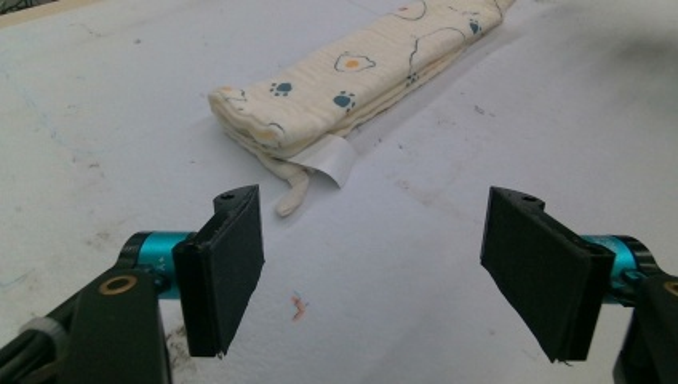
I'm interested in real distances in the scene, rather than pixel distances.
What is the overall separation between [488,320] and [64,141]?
0.871 feet

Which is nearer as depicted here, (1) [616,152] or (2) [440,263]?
(2) [440,263]

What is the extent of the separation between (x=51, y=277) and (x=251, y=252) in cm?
13.5

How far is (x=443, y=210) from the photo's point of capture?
197 mm

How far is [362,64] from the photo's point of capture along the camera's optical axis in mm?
243

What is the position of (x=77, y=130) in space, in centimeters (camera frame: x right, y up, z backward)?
(-17.1, 4.0, -22.5)

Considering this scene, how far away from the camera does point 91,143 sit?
218 millimetres

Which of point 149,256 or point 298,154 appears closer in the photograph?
point 149,256

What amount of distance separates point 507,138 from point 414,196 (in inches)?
3.48

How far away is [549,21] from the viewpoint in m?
0.348

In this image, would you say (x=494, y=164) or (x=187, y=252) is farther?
(x=494, y=164)

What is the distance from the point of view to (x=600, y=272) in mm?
66

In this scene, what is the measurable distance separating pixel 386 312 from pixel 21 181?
21.5 cm

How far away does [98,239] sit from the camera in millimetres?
177

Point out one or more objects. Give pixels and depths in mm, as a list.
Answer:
- white label (333, 159): 205 mm

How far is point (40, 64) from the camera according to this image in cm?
26.7

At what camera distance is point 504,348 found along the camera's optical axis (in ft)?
0.501

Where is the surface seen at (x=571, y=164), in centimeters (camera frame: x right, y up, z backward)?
(15.1, 1.8, -22.5)
